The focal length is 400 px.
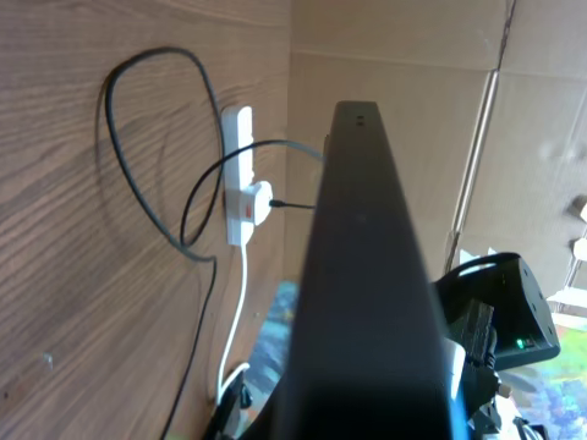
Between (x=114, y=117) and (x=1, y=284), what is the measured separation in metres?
0.142

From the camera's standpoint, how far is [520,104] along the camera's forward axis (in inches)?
31.37

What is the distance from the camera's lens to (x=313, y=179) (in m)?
0.960

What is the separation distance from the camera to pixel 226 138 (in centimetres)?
54.0

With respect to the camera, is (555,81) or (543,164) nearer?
(555,81)

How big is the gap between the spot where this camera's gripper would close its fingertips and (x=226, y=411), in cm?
61.9

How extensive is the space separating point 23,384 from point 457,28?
862 millimetres

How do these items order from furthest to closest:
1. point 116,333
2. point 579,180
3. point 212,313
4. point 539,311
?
point 579,180, point 212,313, point 116,333, point 539,311

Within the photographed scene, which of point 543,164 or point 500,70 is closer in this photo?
point 500,70

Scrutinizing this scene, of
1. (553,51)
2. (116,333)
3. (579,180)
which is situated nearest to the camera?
(116,333)

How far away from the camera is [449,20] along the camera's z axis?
76.6 centimetres

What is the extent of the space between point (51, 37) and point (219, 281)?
39.2 centimetres

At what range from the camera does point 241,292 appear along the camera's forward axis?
2.203 feet

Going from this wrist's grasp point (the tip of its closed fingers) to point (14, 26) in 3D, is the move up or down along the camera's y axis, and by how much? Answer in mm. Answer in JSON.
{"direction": "up", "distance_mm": 138}

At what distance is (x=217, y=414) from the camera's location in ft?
2.064

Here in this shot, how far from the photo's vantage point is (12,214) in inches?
9.35

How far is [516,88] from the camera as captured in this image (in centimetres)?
78.6

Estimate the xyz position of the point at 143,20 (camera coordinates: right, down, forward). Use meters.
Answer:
(-0.122, -0.164, 0.336)

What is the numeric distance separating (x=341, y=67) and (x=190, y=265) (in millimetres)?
574

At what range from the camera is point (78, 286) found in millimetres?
299

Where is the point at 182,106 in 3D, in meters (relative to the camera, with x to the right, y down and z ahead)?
(-0.113, -0.116, 0.419)

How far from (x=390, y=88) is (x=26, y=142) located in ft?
2.434

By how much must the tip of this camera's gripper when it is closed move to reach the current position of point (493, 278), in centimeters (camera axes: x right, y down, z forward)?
(11.8, 0.3, 14.3)

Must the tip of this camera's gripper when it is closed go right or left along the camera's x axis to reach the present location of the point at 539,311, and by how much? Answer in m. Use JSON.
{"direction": "right", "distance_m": 0.143}

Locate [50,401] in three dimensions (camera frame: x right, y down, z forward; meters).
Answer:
(-0.165, 0.124, 0.284)

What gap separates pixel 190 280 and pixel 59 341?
8.06 inches

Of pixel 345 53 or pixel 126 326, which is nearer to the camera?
pixel 126 326
